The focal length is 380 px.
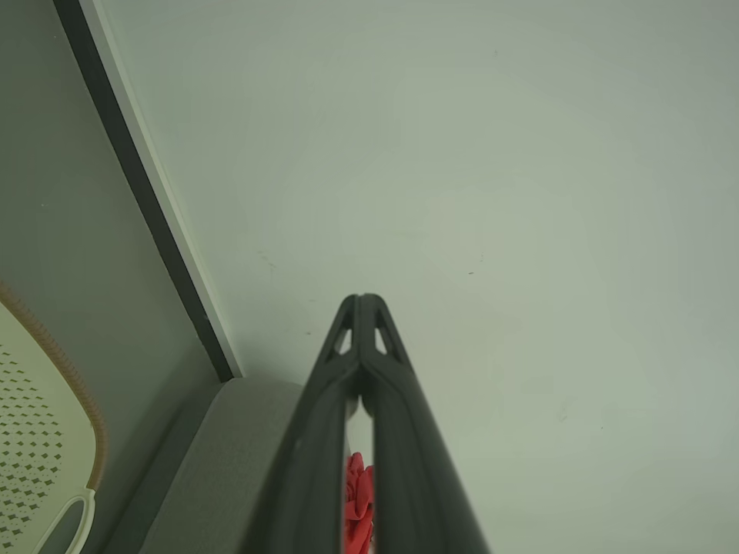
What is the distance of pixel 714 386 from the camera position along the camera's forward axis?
819mm

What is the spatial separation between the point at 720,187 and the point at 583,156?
241mm

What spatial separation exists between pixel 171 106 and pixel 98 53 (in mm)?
118

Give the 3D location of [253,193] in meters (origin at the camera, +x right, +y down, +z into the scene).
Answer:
(-0.198, -0.144, 0.649)

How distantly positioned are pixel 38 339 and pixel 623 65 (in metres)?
0.79

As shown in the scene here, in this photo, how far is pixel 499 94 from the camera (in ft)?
1.83

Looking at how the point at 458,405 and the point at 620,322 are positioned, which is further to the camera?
the point at 458,405

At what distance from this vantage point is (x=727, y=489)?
0.94 metres

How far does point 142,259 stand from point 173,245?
6.7 centimetres

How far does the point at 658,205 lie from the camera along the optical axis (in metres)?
0.63

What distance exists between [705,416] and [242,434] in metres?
1.05

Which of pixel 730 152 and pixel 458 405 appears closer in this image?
pixel 730 152

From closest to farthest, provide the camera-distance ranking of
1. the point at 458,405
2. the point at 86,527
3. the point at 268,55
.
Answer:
1. the point at 86,527
2. the point at 268,55
3. the point at 458,405

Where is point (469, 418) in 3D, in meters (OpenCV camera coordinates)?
(0.255, 0.361, 0.936)

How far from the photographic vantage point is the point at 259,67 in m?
0.55

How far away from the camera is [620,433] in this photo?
3.034ft

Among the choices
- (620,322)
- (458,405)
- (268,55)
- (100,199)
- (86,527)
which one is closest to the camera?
(86,527)

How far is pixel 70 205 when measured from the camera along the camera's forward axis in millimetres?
547

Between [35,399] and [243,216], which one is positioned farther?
[243,216]

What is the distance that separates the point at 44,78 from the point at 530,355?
3.229 ft

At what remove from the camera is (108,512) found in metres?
0.57

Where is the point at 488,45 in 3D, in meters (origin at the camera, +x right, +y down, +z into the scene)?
(0.164, -0.319, 0.525)

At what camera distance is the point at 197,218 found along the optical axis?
0.68 meters
